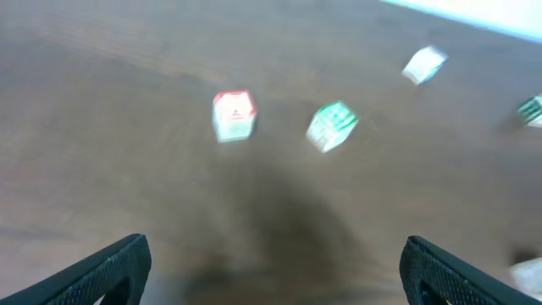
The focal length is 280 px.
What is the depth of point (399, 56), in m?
0.408
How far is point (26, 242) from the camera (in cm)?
17.7
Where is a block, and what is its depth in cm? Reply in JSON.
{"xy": [234, 107], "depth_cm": 24.0}
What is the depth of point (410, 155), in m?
0.292
